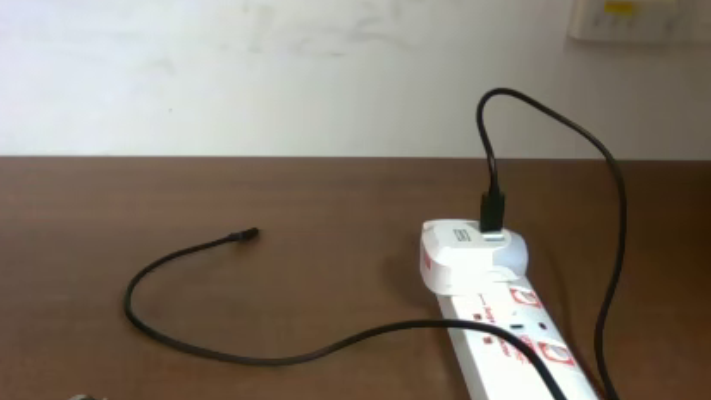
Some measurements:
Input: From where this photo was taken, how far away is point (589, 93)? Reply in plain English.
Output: Point (589, 93) lies at roughly 62.6 cm from the camera.
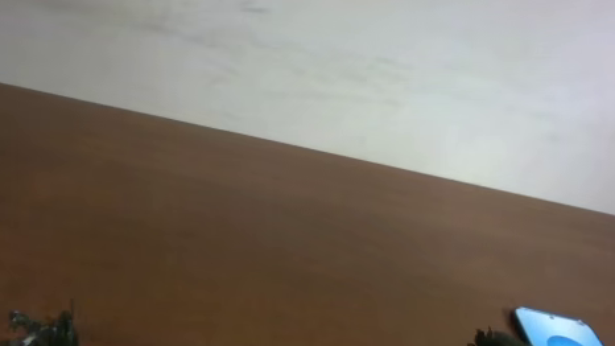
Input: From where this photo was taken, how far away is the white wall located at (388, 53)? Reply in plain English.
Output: The white wall located at (388, 53) lies at roughly 57.4 cm from the camera.
